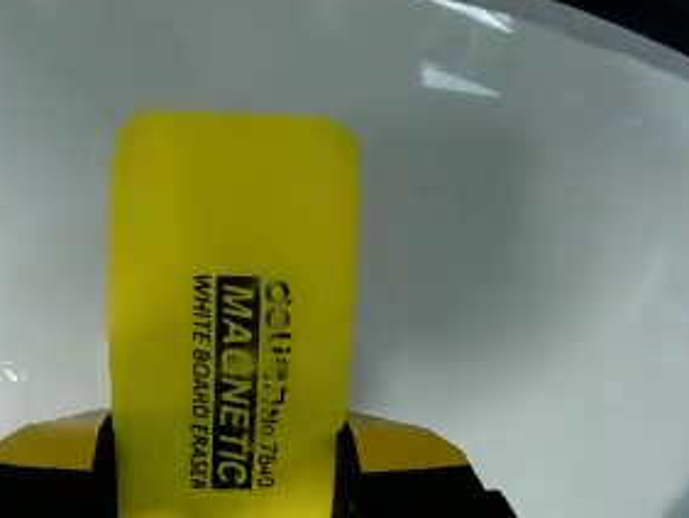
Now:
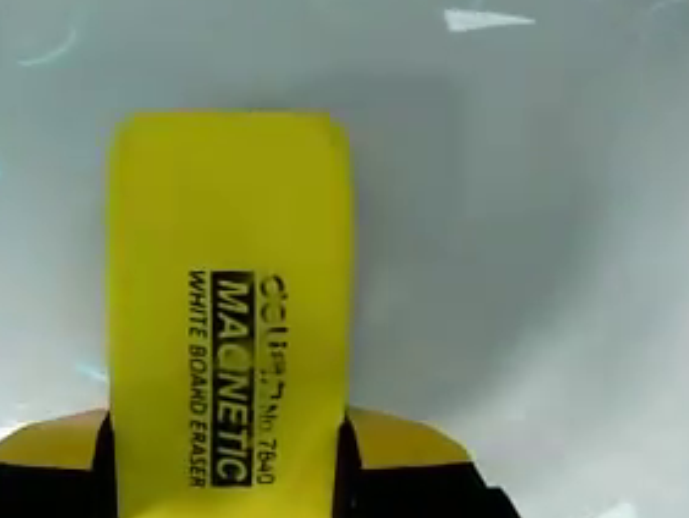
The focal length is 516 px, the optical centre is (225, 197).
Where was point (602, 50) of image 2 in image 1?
[565, 151]
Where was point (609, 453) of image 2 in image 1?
[502, 454]
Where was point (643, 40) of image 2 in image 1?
[599, 152]
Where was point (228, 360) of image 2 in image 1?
moved
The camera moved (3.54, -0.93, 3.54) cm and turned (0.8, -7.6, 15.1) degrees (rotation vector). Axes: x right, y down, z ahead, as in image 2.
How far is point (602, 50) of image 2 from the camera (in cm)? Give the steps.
Match in image 1: (565, 151)
Lens distortion: too large to triangulate
Depth: about 12.9 cm
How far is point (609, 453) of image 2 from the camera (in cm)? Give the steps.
Match in image 1: (502, 454)
Lens distortion: too large to triangulate
Depth: about 11.1 cm
